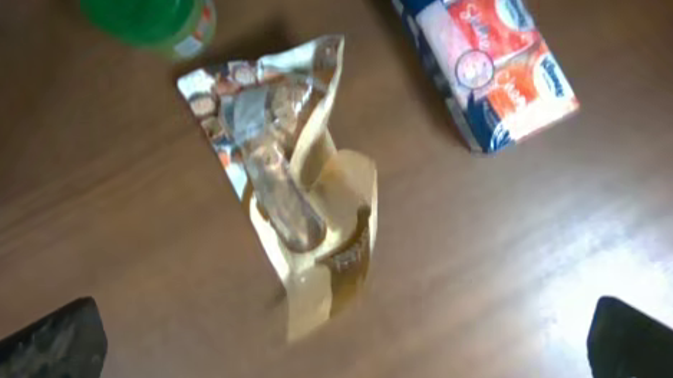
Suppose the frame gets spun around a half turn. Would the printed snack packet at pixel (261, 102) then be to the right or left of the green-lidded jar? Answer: Left.
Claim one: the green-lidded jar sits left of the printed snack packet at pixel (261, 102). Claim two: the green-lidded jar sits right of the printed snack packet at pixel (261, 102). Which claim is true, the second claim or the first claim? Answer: The first claim.
